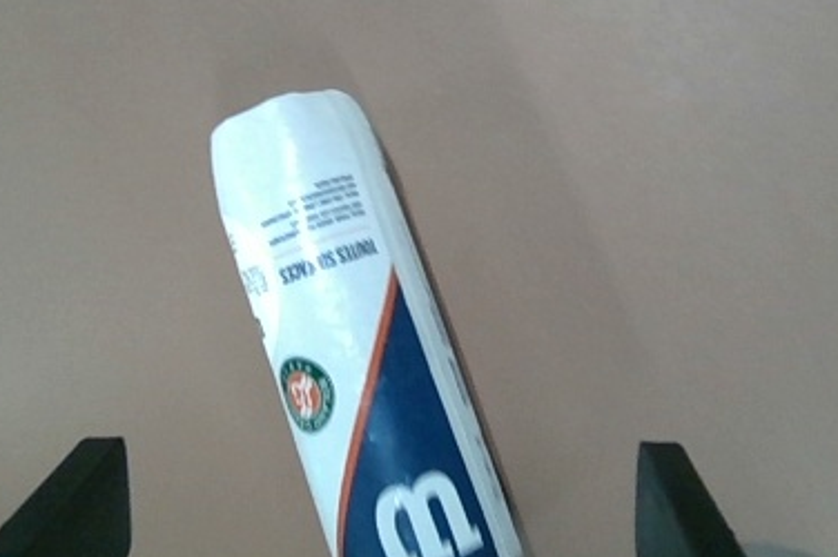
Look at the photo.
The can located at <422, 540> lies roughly 17.9cm from the fingertips.
